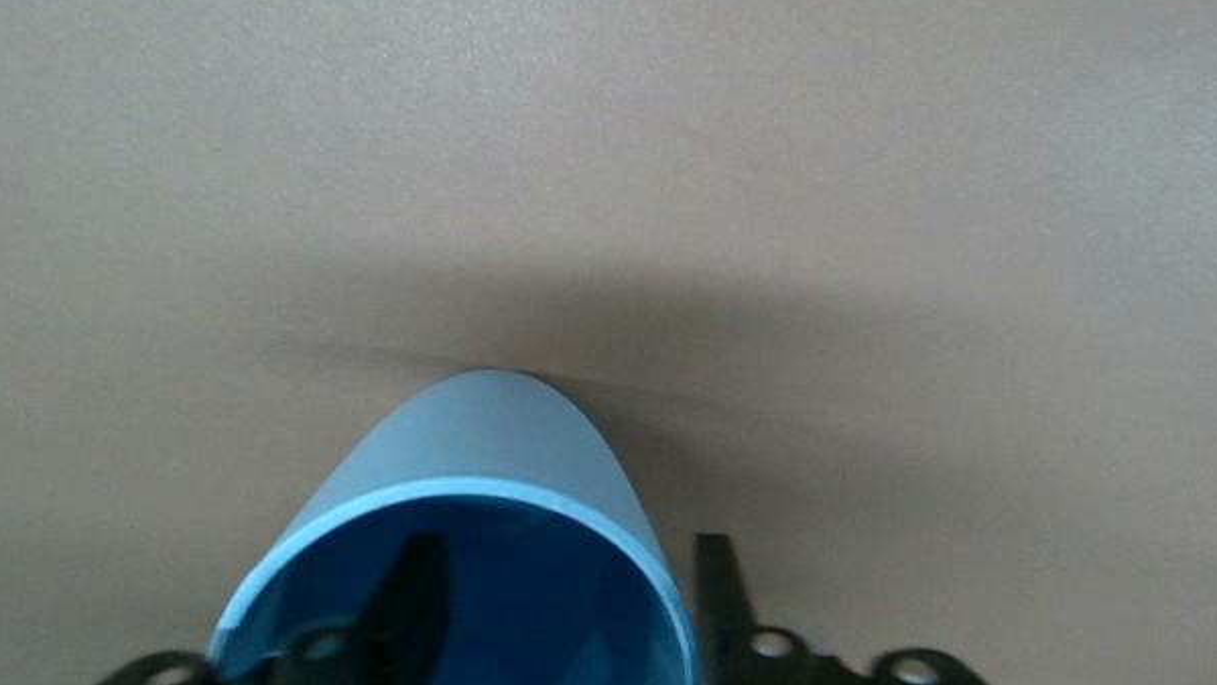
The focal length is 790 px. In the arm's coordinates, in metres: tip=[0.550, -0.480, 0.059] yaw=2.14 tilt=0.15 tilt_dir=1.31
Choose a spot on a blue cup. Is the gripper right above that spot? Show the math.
Blue cup: at (567, 659)
Going straight down, the gripper lands at: (558, 449)
Error right in the picture ≈ 0.000 m
Error up in the picture ≈ -0.025 m
Picture right, in the arm's axes = (cos(yaw), sin(yaw)) = (cos(2.14), sin(2.14)) = (-0.539, 0.842)
Picture up, in the arm's axes = (-sin(yaw), cos(yaw)) = (-0.842, -0.539)
Move = error right × picture right + error up × picture up = 0.000 × (-0.539, 0.842) + (-0.025) × (-0.842, -0.539) = (0.021, 0.013) m
Goal = tip + move = (0.550, -0.480) + (0.021, 0.013) = (0.571, -0.467) m
Distance to move = √(0.021² + 0.013²) = 0.025 m
Lined up (within 0.02 m)? 0.025 ≥ 0.02, so no
